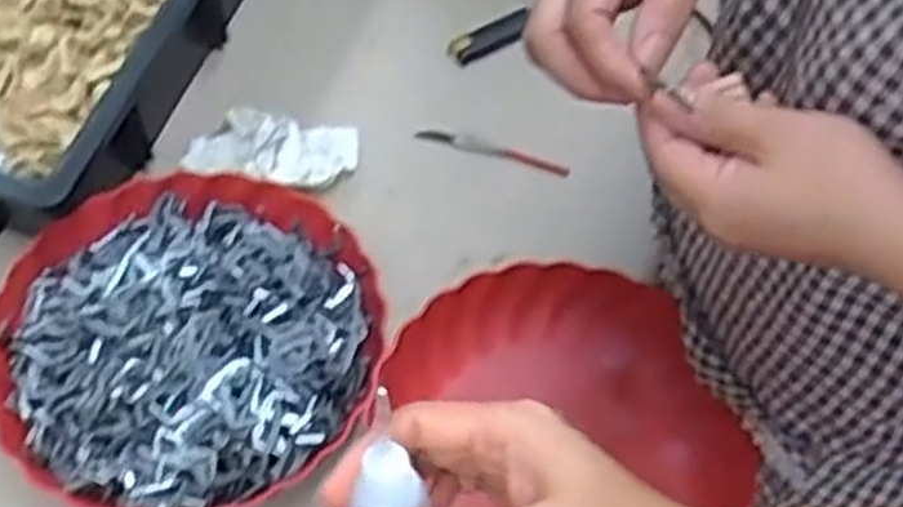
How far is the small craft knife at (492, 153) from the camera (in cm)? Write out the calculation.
Edge pixels: (417, 131), (569, 170)
Physical size parallel to the image plane ≈ 12.2 cm
Size in the image = √((569 - 417)² + (170 - 131)²) = 157 px
Focal length ≈ 1020 px
Depth = focal length · physical size / size in the image = 1020 · 12.2 / 157 = 79.3 cm
